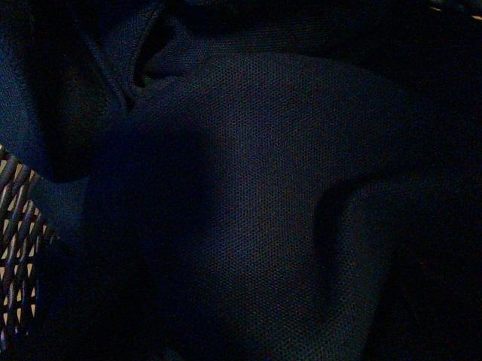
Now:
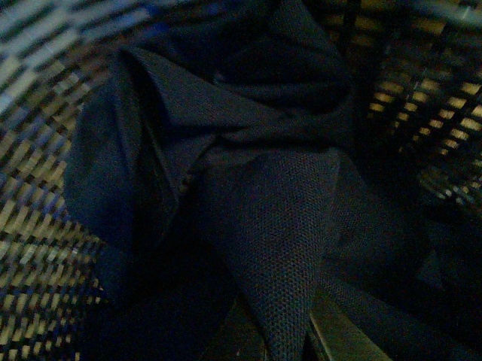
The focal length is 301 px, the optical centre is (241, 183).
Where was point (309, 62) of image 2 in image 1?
out of view
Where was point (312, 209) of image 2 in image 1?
on the gripper
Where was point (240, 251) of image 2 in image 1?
on the gripper
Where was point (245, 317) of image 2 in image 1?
on the gripper
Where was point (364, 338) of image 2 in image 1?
on the gripper
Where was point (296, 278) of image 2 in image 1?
on the gripper
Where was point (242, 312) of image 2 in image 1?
on the gripper
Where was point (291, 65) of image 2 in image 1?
out of view
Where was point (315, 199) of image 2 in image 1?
on the gripper
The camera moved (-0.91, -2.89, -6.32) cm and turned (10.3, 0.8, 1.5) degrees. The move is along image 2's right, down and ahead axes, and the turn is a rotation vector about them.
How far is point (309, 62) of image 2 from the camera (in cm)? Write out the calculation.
Same point in image 1: out of view, so can't triangulate
Depth by eye: about 14.8 cm
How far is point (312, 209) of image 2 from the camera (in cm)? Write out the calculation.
Same point in image 1: it moves with the camera, so can't triangulate
Depth by eye: about 7.9 cm
